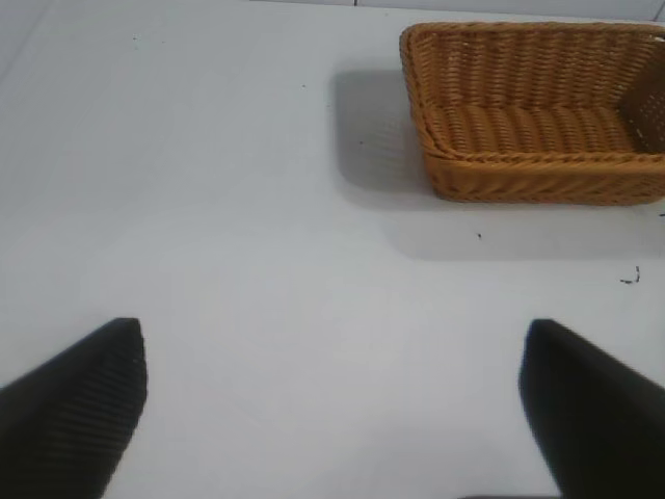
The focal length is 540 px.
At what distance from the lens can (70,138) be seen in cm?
49.4

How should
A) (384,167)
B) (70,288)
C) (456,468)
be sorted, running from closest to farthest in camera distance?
(456,468) → (70,288) → (384,167)

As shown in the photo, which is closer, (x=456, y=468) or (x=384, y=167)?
(x=456, y=468)

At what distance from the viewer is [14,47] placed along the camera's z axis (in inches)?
22.12

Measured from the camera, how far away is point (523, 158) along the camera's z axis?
39.3cm

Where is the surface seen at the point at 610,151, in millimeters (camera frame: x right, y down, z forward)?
(250, -78, 499)

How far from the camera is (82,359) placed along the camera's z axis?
0.10m

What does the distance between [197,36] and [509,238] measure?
0.40 m

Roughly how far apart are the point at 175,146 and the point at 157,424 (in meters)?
0.25

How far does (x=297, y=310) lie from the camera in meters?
0.40

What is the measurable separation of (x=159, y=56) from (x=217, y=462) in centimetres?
42.5

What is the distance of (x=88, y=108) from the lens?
0.52 metres

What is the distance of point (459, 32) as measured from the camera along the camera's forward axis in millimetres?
491

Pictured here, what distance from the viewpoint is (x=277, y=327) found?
15.20 inches

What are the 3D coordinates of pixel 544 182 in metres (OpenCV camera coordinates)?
(0.161, -0.042, 0.421)

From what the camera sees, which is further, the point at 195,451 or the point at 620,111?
the point at 620,111

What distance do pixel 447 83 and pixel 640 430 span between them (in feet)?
1.57

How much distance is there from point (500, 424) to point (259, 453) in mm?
155

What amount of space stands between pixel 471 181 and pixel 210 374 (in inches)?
9.47

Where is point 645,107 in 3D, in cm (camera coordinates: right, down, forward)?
(28.8, -12.0, 50.8)

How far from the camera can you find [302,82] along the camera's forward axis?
0.56 meters

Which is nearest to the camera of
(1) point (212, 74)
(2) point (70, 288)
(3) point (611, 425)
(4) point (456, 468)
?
(3) point (611, 425)

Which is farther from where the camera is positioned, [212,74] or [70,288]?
[212,74]
